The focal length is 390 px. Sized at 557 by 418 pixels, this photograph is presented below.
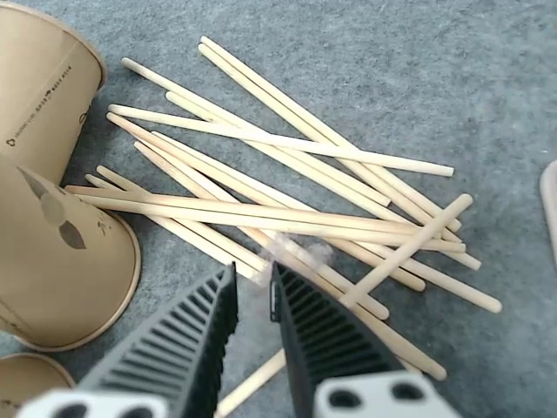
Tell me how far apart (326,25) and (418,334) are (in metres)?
0.179

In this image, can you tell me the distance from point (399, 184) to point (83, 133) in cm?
18.4

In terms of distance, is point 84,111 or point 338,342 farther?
point 84,111

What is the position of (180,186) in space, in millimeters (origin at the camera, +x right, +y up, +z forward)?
(-49, 10, 214)

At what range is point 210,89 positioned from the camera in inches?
9.26

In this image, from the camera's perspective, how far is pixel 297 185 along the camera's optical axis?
7.91 inches

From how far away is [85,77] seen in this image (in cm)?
23.2

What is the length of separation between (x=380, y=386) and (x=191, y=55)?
22.5 centimetres

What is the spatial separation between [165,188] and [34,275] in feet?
0.280

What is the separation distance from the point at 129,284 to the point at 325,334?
123mm

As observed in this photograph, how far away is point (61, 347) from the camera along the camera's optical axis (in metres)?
0.184

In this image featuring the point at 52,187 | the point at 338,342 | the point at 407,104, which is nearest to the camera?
the point at 338,342

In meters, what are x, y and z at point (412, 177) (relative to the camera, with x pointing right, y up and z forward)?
(0.068, 0.014, 0.189)

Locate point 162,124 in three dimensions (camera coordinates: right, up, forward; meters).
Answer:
(-0.063, 0.047, 0.229)

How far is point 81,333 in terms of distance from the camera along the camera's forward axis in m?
0.181

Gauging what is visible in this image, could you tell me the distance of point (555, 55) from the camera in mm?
207

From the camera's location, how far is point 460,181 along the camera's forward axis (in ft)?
0.616

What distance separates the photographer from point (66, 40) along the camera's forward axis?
0.730ft

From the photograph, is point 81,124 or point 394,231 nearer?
point 394,231

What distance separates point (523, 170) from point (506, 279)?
0.055 m

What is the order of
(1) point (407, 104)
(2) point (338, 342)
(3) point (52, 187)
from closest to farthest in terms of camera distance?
(2) point (338, 342), (3) point (52, 187), (1) point (407, 104)

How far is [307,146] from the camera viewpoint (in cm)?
20.0

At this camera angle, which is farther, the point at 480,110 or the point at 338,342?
the point at 480,110
